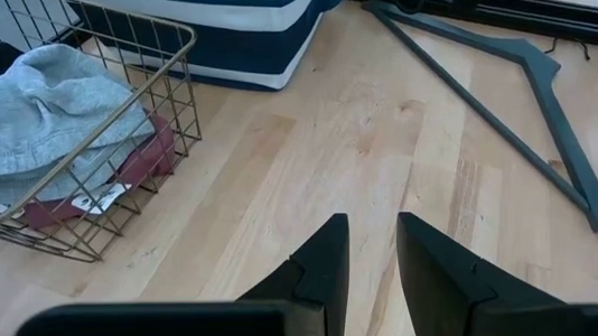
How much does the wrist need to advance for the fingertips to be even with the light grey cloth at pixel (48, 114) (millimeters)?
About 193 mm.
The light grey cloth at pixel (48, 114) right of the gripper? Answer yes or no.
No.
